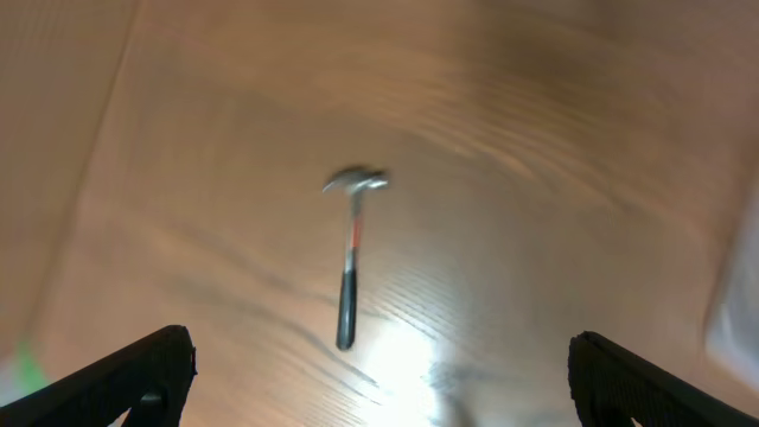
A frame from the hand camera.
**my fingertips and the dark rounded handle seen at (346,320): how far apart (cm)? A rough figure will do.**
32 cm.

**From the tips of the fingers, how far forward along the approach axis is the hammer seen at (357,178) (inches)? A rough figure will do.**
12 in.

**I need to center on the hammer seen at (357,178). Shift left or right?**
Left.

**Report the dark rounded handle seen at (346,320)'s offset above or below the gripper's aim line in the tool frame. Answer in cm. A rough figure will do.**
Down by 20 cm.

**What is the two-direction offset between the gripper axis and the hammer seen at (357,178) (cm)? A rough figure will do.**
Left by 3 cm and down by 7 cm.

